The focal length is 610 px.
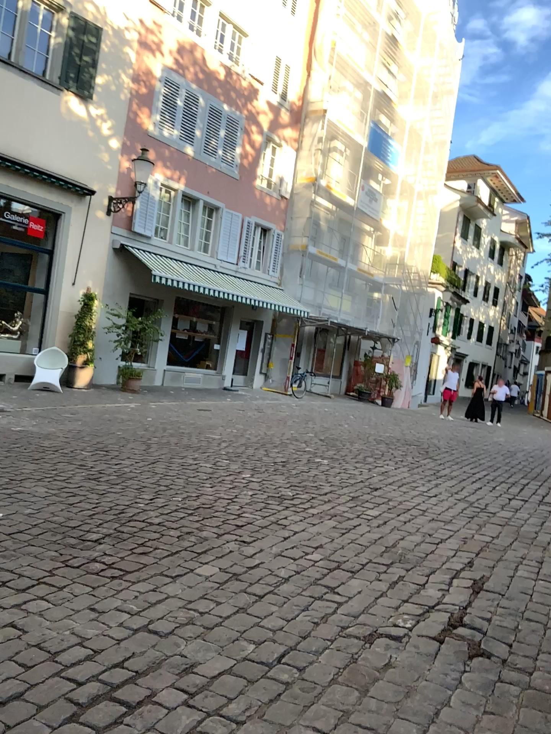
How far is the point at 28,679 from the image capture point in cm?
228

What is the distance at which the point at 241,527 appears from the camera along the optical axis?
450cm

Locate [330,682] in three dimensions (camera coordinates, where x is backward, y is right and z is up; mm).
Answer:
(-2406, 218, -1270)

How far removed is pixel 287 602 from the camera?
10.4ft

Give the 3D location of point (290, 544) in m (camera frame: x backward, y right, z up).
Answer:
(-4.18, 0.10, -1.27)

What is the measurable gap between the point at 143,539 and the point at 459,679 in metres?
2.21

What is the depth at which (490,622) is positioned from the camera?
311 centimetres

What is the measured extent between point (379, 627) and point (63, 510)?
8.41 ft

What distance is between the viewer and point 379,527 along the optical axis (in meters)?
4.84

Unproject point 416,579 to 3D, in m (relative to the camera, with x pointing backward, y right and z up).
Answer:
(-3.69, 0.85, -1.32)

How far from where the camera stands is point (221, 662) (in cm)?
250

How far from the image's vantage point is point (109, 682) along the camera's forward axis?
2293mm

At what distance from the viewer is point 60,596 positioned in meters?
3.02

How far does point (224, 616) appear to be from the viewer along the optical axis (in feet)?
9.63
